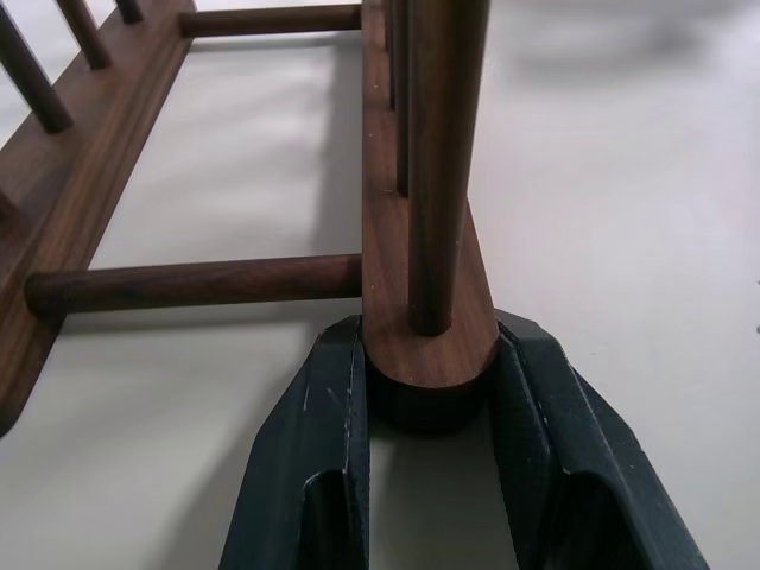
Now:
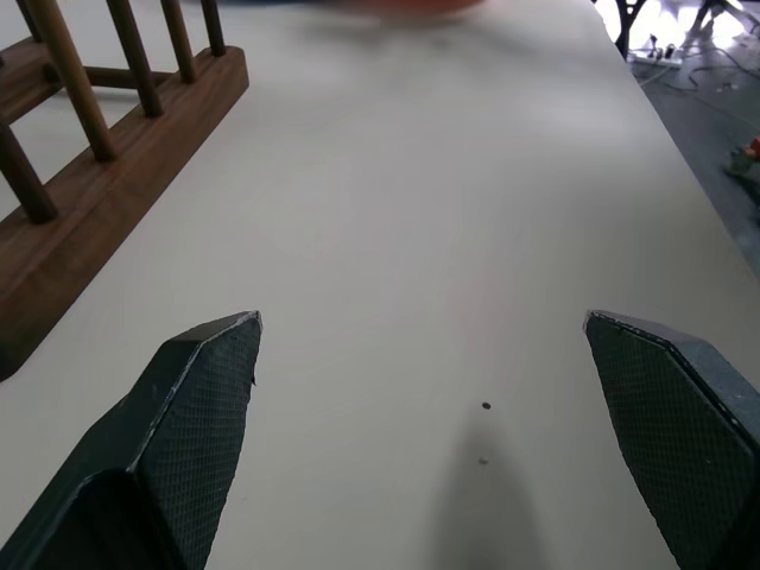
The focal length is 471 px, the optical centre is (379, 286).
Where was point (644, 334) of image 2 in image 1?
on the gripper
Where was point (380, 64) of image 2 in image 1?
out of view
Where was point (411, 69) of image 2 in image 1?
out of view
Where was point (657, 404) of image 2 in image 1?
on the gripper
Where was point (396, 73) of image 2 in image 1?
out of view
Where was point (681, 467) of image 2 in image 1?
on the gripper
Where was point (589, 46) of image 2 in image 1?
out of view
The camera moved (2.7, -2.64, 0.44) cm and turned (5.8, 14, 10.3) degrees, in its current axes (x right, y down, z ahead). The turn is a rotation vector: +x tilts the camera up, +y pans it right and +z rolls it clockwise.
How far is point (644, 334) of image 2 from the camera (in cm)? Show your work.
Same point in image 1: it moves with the camera, so can't triangulate
Depth by eye ≈ 8.0 cm
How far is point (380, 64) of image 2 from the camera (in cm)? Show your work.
Same point in image 1: out of view, so can't triangulate
Depth by eye ≈ 34.2 cm
